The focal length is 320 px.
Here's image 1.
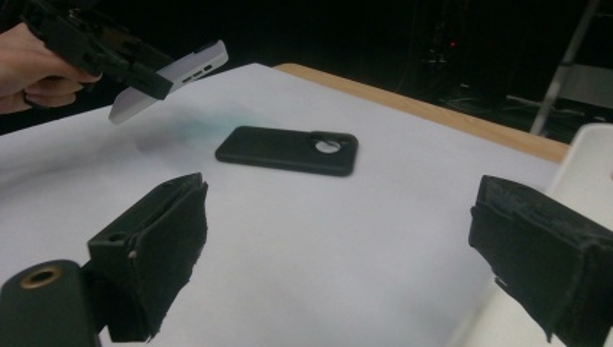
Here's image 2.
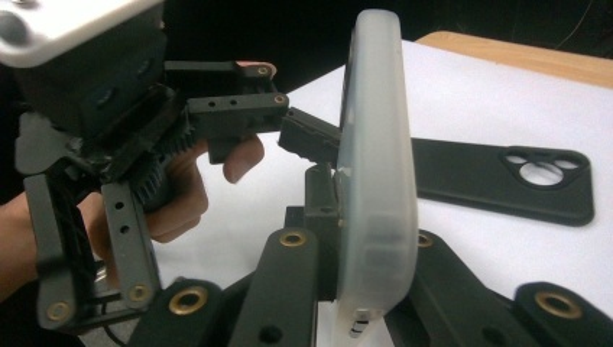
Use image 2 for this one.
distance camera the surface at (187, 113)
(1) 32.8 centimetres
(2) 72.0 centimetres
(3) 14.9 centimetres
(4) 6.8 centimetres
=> (3)
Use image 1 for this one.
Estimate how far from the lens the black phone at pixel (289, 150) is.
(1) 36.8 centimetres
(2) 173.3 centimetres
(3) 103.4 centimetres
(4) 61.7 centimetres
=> (1)
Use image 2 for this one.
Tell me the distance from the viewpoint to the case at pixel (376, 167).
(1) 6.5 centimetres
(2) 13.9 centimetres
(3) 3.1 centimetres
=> (1)
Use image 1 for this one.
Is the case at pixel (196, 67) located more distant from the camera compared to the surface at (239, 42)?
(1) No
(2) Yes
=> (1)
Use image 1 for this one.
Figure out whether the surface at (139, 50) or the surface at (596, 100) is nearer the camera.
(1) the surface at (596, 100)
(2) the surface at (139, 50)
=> (2)
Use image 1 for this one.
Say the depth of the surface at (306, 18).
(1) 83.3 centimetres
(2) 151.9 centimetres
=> (2)
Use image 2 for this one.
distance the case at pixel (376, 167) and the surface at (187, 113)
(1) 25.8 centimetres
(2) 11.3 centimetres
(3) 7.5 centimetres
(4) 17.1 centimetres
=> (2)
